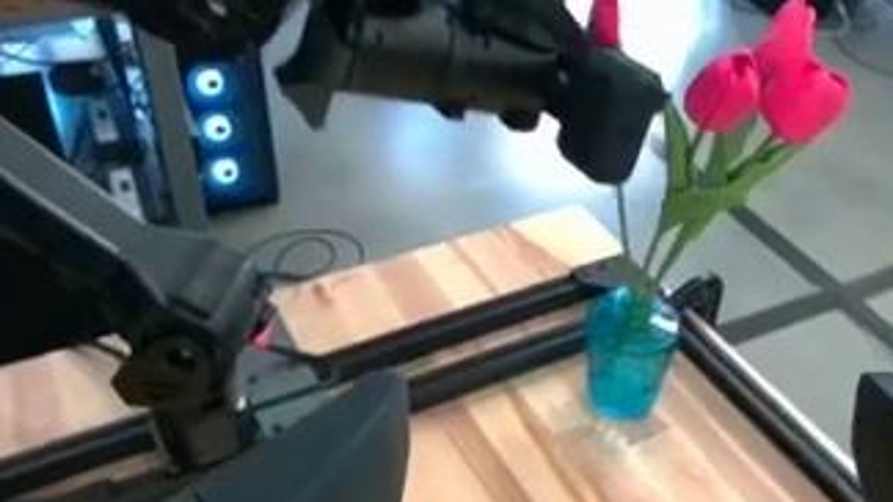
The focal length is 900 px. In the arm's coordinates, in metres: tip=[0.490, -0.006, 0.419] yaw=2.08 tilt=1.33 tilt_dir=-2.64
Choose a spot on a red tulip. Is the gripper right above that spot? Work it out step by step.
Red tulip: pixel (604, 20)
Going straight down, the gripper lands: below the picture
Gap right in the picture: about 0.010 m
Gap up in the picture: about 0.386 m
Picture right, in the arm's axes = (cos(yaw), sin(yaw)) = (cos(2.08), sin(2.08)) = (-0.487, 0.873)
Picture up, in the arm's axes = (-sin(yaw), cos(yaw)) = (-0.873, -0.487)
Move = gap right * picture right + gap up * picture up = 0.010 * (-0.487, 0.873) + 0.386 * (-0.873, -0.487) = (-0.342, -0.179) m
Target = tip + move = (0.490, -0.006) + (-0.342, -0.179) = (0.148, -0.185) m
Distance to move = sqrt((-0.342)^2 + (-0.179)^2) = 0.386 m
Lined up (within 0.02 m)? 0.386 >= 0.02, so no
